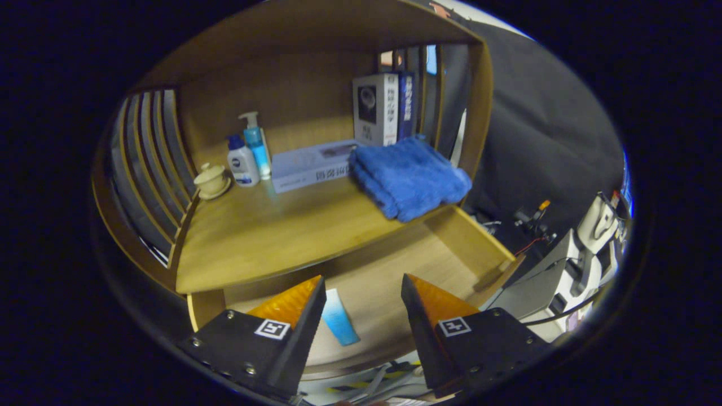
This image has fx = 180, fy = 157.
> is the flat box near (313, 167) behind the spot at (454, 174) depth-wise
(yes/no)
yes
> How far is the flat box near (313, 167) to the slim blue-and-white tube near (340, 316)? Tell me briefly.
It comes to 316 millimetres.
> Give the range difference of the saucer near (214, 195) relative to the slim blue-and-white tube near (340, 316). Tell me briefly.
Something like 65 millimetres.
> Which object has the greater depth, the countertop near (270, 237) or the wooden drawer near (480, 243)? Tell me briefly.
The wooden drawer is the more distant one.
> Could you tell me how far apart the spot at (339, 334) and the spot at (480, 219) really are? Tell me briefly.
My estimate is 1430 millimetres.
> How far is the folded blue towel near (409, 176) from where the picture was taken? Tell me briefly.
About 267 millimetres from the camera.
